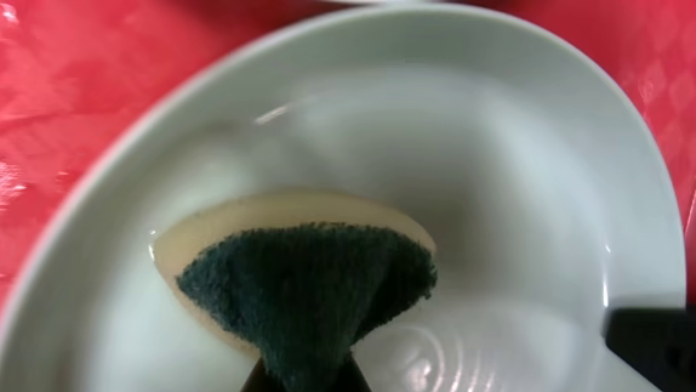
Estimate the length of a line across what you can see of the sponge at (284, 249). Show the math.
True size ≈ 4.0 cm
Opposite edges: (233, 201), (370, 330)
Size in pixels = √((370 - 233)² + (330 - 201)²) = 188 px
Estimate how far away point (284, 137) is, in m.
0.089
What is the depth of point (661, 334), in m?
0.119
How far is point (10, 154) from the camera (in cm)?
7.4
